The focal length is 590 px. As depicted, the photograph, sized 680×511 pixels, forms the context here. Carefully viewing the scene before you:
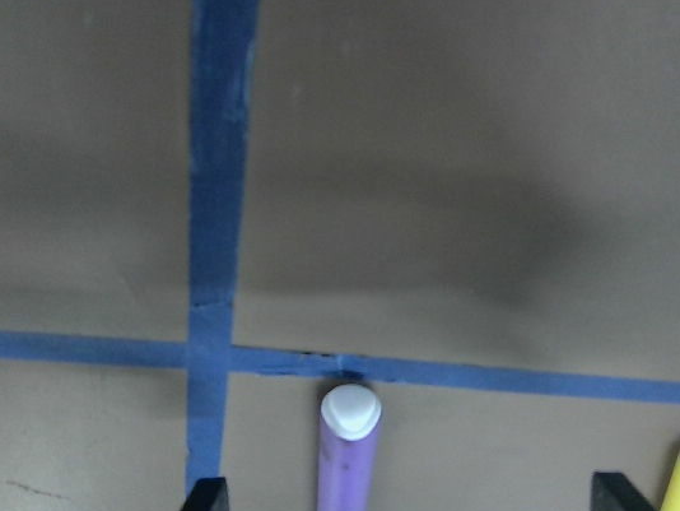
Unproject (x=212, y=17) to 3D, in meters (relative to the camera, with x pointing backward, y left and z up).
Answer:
(-0.114, 0.024, 0.045)

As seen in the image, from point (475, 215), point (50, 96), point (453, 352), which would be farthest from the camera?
point (453, 352)

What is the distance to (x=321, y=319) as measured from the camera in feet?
0.52

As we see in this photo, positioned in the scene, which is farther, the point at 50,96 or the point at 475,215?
the point at 475,215

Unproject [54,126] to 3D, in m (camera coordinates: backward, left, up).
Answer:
(-0.125, 0.059, 0.027)

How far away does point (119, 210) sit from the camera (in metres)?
0.14

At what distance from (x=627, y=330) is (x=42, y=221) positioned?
6.18 inches

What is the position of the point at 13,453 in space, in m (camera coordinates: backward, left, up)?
(-0.180, 0.099, -0.060)

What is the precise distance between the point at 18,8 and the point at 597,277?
14.4cm

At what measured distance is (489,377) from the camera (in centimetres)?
17.5

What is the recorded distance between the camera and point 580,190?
0.14m

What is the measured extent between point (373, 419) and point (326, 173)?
76mm

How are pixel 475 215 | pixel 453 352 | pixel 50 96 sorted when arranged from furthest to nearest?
pixel 453 352 → pixel 475 215 → pixel 50 96

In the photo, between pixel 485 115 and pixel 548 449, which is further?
pixel 548 449

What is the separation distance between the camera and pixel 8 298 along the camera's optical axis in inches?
5.89

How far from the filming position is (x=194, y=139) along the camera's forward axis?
0.421ft

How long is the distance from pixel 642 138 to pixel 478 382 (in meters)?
0.08

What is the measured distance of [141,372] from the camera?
0.17 m

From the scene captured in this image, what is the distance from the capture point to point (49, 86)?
12.0cm

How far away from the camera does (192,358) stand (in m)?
0.16

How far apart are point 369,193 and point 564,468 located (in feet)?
0.43

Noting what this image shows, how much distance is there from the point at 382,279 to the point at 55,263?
0.262 feet
